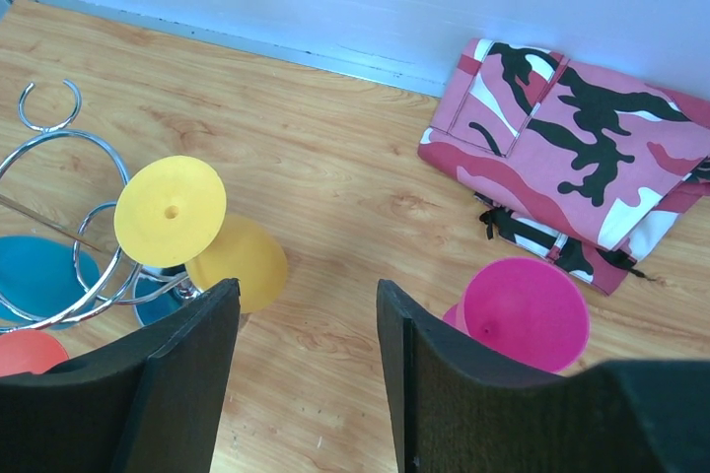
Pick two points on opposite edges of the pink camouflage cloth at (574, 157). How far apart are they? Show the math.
Real size ≈ 26.2 cm
Edges: (444, 95), (686, 211)
Size in pixels = sqrt((686 - 444)^2 + (211 - 95)^2) = 268 px
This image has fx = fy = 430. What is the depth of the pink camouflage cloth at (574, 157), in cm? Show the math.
Distance = focal length * real size / size in pixels = 430 * 26.2 / 268 = 42.0 cm
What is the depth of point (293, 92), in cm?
57.9
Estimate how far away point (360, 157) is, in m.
0.53
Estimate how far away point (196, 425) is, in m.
0.10
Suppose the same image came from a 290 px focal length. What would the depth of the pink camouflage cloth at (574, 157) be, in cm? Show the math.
Distance = focal length * real size / size in pixels = 290 * 26.2 / 268 = 28.4 cm
